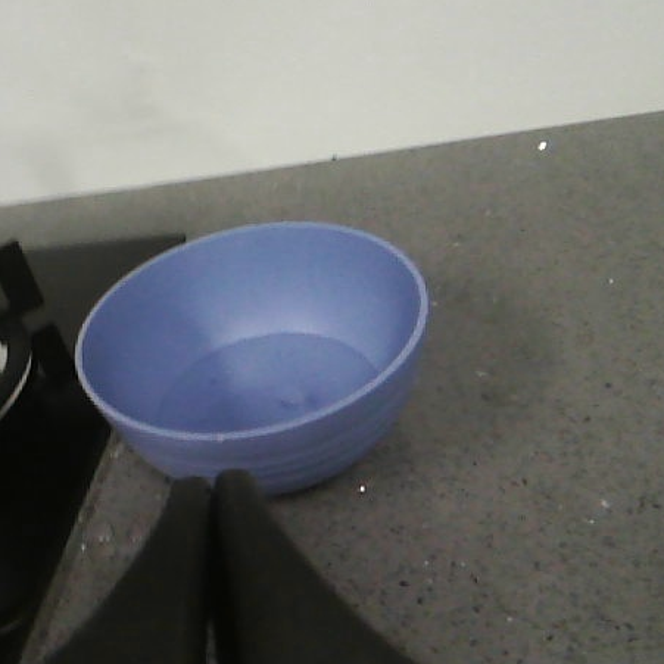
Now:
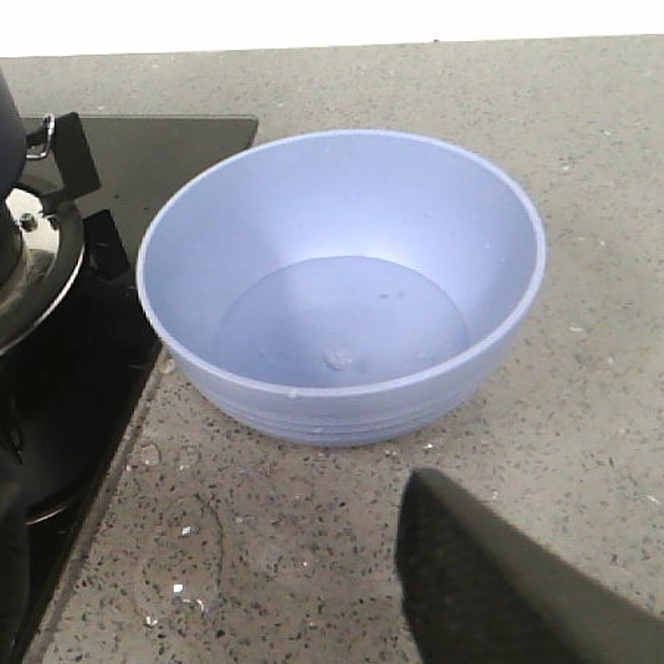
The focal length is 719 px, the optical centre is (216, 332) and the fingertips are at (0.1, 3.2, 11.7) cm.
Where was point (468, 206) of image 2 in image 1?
[366, 276]
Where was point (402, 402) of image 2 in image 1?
[320, 436]
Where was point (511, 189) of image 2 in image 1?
[394, 254]
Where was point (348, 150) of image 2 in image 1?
[257, 242]
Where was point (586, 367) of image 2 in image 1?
[493, 403]
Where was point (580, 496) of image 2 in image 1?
[501, 515]
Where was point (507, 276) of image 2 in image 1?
[405, 328]
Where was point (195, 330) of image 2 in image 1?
[137, 410]
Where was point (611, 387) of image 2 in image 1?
[517, 418]
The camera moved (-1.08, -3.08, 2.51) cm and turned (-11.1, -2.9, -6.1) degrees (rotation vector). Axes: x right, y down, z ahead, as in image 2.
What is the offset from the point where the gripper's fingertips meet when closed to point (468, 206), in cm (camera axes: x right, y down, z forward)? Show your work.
Match in image 1: (366, 276)
Lens distortion: small
With the camera's turn undone = (366, 276) rotated by (11.1, 2.9, 6.1) degrees = (423, 150)
Shift in y = 150 - 206 = -56 px
Pixels from centre = 150 - 332 = -182 px
Depth = (focal length × move down - pixels from centre × move ahead) / shift = (719 × (-3.08) - (-182) × 2.51) / (-56) = (-2214.52 - (-456.82)) / (-56) = -1757.7 / (-56) = 31.4 cm
Right of the camera = (x - centre x) × depth / focal length = (468 - 216) × 31.4 / 719 = 11.0 cm
Down from the camera = (y - centre y) × depth / focal length = (206 - 332) × 31.4 / 719 = -5.5 cm
From the fingertips = (right, down, depth) - fingertips = (11.0, -5.5, 31.4) - (0.1, 3.2, 11.7) = (10.9, -8.7, 19.7) cm
Is that point where the fingertips would close? no
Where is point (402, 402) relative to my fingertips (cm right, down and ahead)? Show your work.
Match in image 1: (320, 436)
Lens distortion: small
With the camera's turn undone = (320, 436) rotated by (11.1, 2.9, 6.1) degrees = (352, 309)
Shift in y = 309 - 402 = -93 px
Pixels from centre = 309 - 332 = -23 px
Depth = (focal length × move down - pixels from centre × move ahead) / shift = (719 × (-3.08) - (-23) × 2.51) / (-93) = (-2214.52 - (-57.73)) / (-93) = -2156.79 / (-93) = 23.2 cm
Right of the camera = (x - centre x) × depth / focal length = (402 - 216) × 23.2 / 719 = 6.0 cm
Down from the camera = (y - centre y) × depth / focal length = (402 - 332) × 23.2 / 719 = 2.3 cm
From the fingertips = (right, down, depth) - fingertips = (6.0, 2.3, 23.2) - (0.1, 3.2, 11.7) = (5.9, -0.9, 11.5) cm
Is that point where the fingertips would close? no
